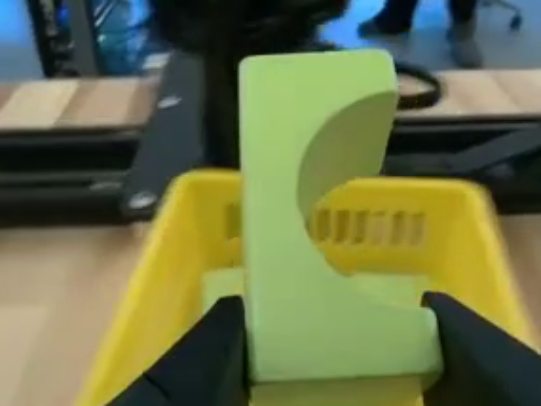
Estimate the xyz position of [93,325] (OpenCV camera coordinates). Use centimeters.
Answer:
(-7.0, 4.9, 24.4)

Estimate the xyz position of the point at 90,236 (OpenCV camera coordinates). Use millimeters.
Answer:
(-86, 16, 294)

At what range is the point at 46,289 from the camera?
0.263 metres

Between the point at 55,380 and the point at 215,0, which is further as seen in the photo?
the point at 215,0

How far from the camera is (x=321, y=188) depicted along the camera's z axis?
12.3cm

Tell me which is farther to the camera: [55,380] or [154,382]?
[55,380]

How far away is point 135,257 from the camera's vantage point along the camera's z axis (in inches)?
11.00

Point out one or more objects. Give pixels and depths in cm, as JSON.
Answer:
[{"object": "light green block", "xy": [276, 253], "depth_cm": 9.5}]

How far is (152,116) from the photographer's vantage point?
1.095 feet

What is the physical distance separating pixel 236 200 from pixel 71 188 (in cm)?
11.2

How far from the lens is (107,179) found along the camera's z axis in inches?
11.91

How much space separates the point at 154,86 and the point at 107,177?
14.0 cm

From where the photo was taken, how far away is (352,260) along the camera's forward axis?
23.4 centimetres

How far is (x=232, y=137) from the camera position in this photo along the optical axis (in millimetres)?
288

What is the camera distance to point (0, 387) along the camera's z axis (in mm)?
219

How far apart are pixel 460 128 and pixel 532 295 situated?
0.100 metres

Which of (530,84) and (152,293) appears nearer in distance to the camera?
(152,293)

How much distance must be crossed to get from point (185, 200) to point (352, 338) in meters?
0.136
